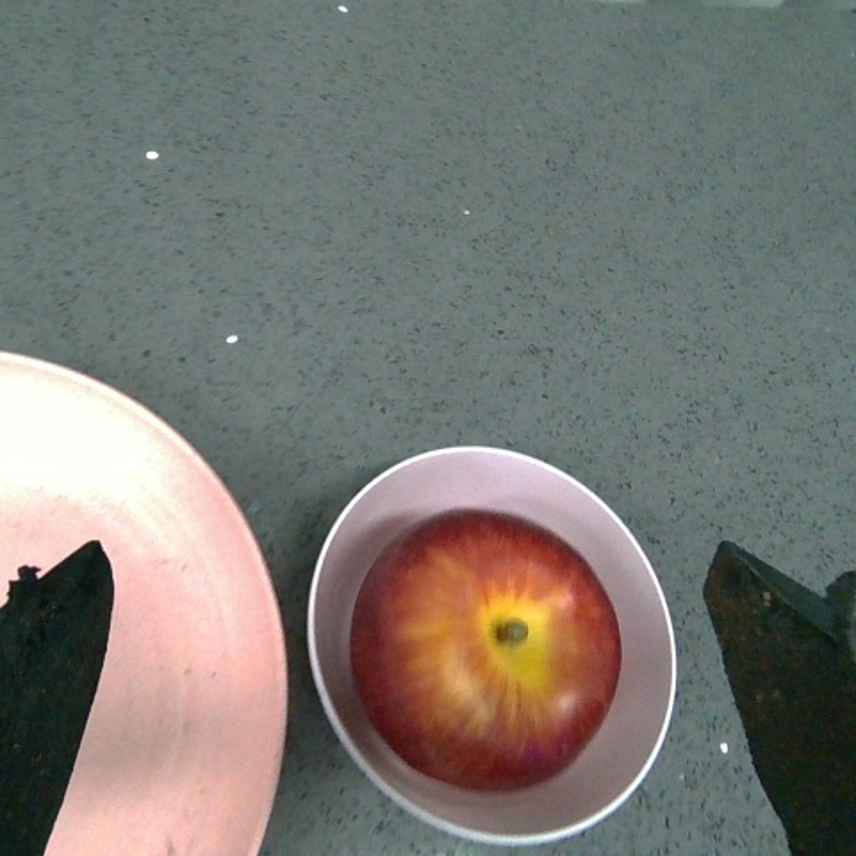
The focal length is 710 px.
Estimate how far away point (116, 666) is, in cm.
22.9
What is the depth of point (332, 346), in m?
0.311
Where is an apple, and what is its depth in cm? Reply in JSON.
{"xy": [485, 650], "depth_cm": 19.3}
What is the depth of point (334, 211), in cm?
34.9
